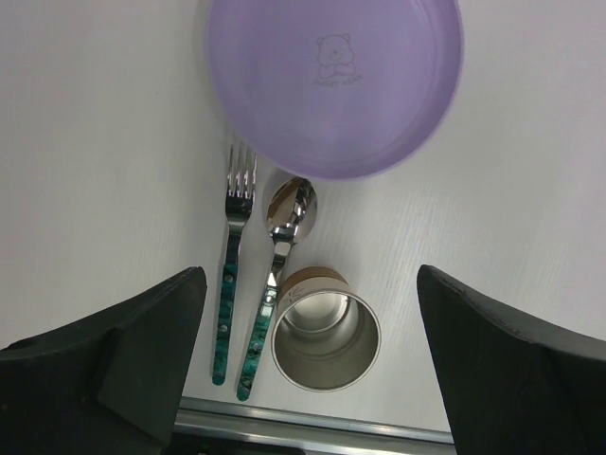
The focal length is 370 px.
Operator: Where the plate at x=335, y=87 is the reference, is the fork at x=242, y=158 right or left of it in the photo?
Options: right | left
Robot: left
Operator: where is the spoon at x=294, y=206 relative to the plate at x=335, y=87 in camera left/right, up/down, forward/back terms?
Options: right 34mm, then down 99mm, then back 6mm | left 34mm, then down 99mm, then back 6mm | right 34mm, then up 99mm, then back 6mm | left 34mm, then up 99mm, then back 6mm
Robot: left 34mm, then down 99mm, then back 6mm
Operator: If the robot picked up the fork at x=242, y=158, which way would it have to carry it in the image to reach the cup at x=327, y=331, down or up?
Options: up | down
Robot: down
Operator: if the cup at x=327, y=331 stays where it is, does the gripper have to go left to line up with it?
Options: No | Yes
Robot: No
